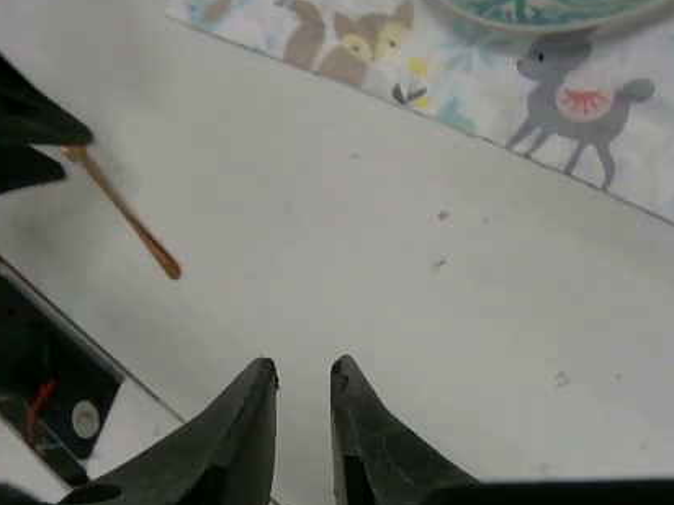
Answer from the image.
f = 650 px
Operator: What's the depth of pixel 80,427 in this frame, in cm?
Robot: Approx. 50.0cm
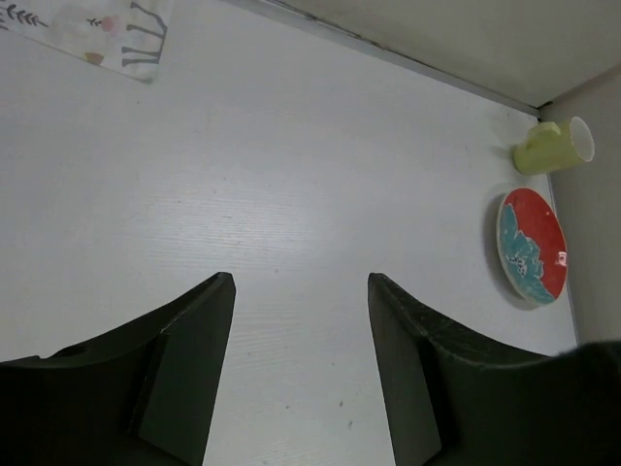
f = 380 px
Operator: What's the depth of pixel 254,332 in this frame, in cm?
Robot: Approx. 40.3cm
